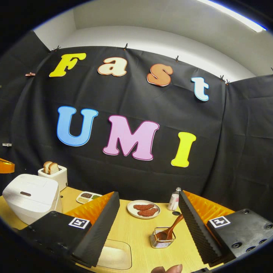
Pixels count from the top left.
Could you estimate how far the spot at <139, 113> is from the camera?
About 0.885 m
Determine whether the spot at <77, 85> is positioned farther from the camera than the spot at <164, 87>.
No
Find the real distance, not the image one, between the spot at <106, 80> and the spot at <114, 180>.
About 0.881 m
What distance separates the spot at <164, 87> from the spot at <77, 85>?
About 0.712 m
